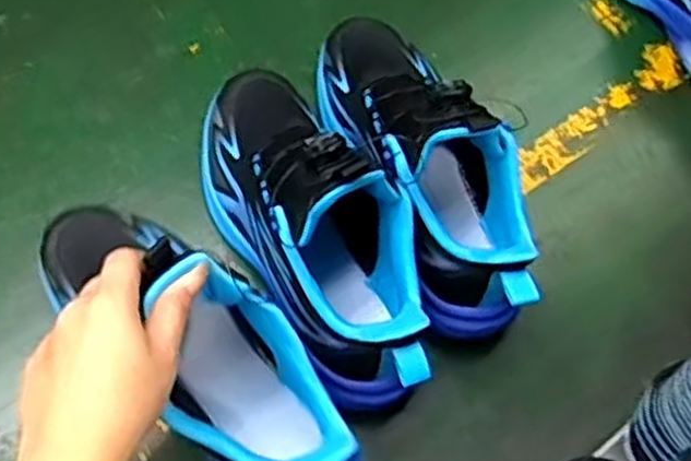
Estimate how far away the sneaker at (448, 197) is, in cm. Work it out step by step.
Opposite edges: (351, 17), (513, 320)
Physical size parallel to the image plane ≈ 23.0 cm
Size in pixels = √((513 − 351)² + (320 − 17)²) = 344 px
Focal length ≈ 840 px
Depth = focal length × physical size ÷ size in pixels = 840 × 23.0 ÷ 344 = 56.2 cm
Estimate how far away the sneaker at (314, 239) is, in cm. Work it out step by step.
Opposite edges: (225, 83), (428, 380)
Physical size parallel to the image plane ≈ 22.6 cm
Size in pixels = √((428 − 225)² + (380 − 83)²) = 360 px
Depth = focal length × physical size ÷ size in pixels = 840 × 22.6 ÷ 360 = 52.7 cm
